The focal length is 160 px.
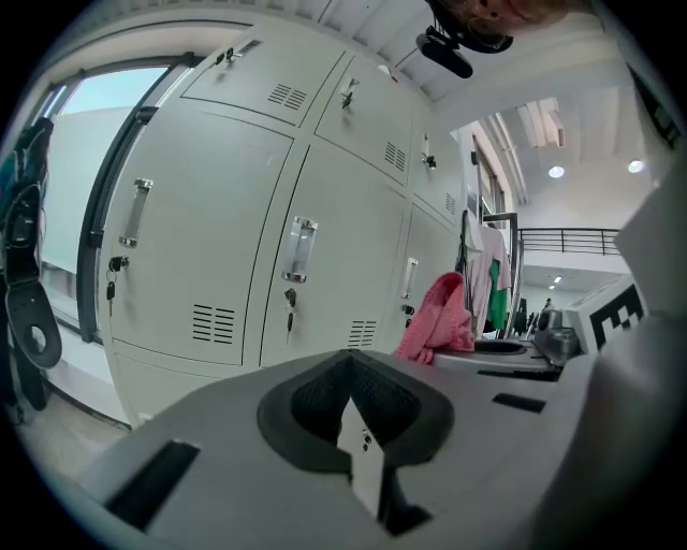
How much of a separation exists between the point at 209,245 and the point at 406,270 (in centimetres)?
41.5

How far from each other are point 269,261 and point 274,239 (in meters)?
0.037

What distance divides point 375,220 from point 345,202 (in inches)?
3.14

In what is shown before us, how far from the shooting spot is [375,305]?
359mm

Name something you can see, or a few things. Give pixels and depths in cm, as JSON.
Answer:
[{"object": "cloth", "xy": [438, 316], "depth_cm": 13.0}, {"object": "locker doors", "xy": [204, 215], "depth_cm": 19.2}]

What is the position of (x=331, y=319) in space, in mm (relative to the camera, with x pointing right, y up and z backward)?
(-28, -91, -308)

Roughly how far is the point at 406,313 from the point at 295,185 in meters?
0.381

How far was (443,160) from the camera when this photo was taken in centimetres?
47.8

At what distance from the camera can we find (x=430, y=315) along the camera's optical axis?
0.131 metres

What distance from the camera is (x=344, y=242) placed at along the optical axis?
1.013 feet

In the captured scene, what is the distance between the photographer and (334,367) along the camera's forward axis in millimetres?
85

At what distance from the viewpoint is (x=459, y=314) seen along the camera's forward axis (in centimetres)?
12.6

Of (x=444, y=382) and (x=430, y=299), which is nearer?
(x=444, y=382)

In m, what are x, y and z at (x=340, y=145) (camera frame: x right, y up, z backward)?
(-0.010, 0.265, -0.286)

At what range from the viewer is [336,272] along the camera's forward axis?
1.004ft

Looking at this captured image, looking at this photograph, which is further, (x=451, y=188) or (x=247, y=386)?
(x=451, y=188)

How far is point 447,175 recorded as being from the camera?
48.9cm

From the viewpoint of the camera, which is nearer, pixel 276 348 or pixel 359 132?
pixel 276 348
